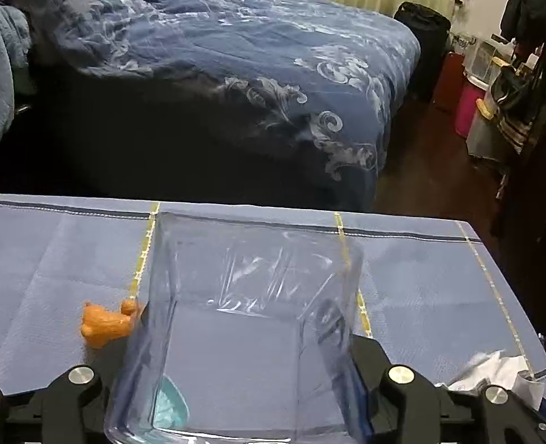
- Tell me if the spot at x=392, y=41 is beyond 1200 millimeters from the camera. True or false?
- false
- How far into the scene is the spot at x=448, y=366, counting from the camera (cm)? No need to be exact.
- approximately 21 centimeters
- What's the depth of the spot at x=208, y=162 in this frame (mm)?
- approximately 478 millimeters
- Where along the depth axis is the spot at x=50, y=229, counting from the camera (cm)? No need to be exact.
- approximately 23 centimeters
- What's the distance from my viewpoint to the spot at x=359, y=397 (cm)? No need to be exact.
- approximately 8 centimeters
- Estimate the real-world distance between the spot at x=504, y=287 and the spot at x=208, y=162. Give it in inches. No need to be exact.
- approximately 16 inches
